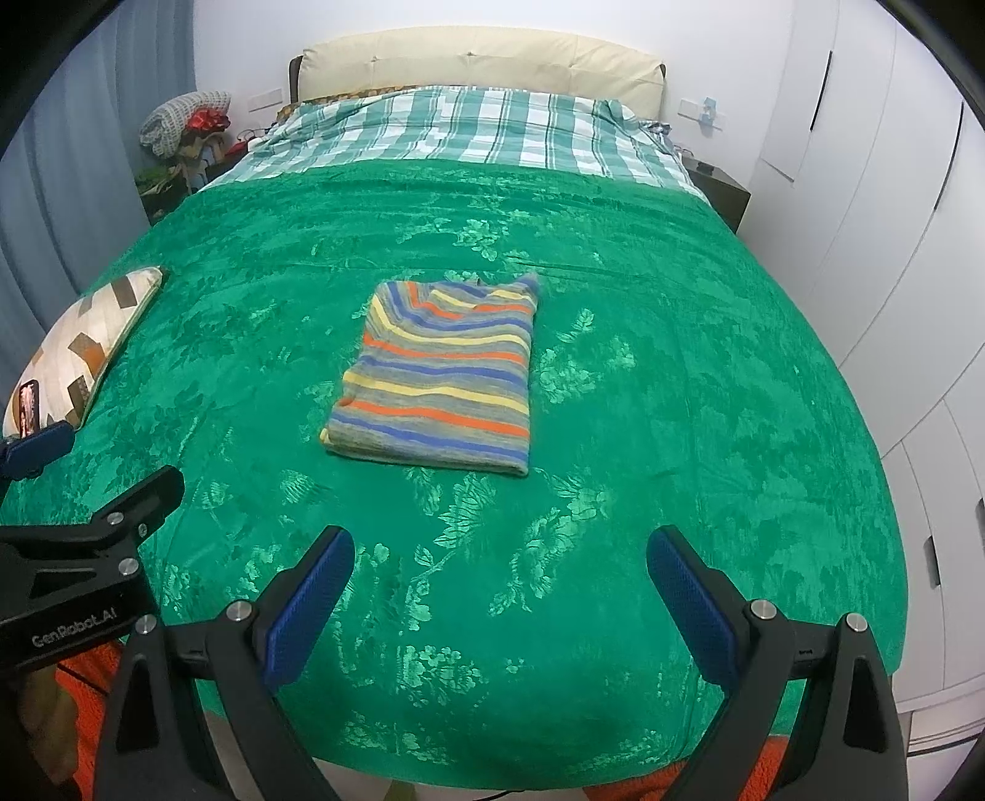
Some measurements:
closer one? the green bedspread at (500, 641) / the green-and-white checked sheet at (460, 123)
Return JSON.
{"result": "green bedspread"}
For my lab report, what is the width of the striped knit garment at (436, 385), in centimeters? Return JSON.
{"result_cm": 18.5}
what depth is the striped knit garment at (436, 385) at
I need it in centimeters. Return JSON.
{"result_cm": 37.9}
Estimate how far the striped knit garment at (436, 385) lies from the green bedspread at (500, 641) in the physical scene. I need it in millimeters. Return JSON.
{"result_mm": 247}
